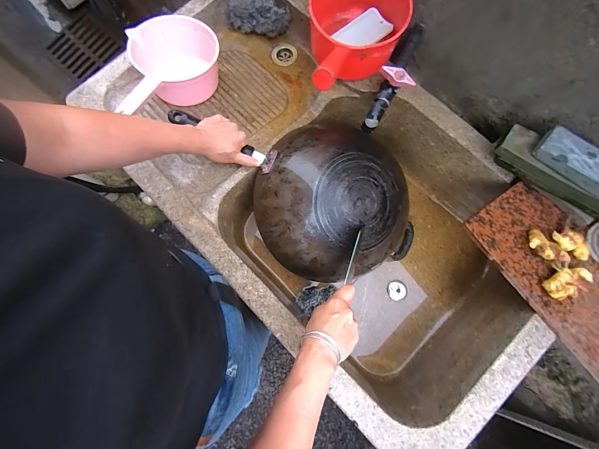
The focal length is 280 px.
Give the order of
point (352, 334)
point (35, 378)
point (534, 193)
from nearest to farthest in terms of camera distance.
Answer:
point (35, 378) < point (352, 334) < point (534, 193)

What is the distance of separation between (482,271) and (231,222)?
623 mm

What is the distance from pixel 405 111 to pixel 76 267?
0.612 meters

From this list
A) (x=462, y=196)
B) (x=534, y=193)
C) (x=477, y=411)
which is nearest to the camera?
(x=477, y=411)

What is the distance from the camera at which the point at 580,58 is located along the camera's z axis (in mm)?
377

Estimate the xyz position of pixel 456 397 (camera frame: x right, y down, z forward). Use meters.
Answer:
(0.267, 0.294, 0.472)

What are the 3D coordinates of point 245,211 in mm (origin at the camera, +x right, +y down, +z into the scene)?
(-139, -35, 717)

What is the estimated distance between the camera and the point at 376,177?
525 mm

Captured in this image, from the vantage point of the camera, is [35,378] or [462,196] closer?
[35,378]

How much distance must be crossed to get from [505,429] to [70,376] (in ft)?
5.154

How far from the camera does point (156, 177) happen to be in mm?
544

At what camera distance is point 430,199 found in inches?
29.52

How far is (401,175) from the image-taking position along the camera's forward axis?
571 millimetres

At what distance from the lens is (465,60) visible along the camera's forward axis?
1.728ft

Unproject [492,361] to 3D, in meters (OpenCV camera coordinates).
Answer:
(0.329, 0.233, 0.472)

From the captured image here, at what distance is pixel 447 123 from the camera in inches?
21.66

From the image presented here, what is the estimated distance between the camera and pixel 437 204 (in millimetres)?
748

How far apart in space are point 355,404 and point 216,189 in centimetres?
45.8

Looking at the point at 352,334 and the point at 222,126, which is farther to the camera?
the point at 222,126

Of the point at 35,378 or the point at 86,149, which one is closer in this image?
the point at 35,378

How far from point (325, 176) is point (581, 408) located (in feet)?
3.703

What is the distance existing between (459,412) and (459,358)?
0.353ft

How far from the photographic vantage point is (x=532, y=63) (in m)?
0.432
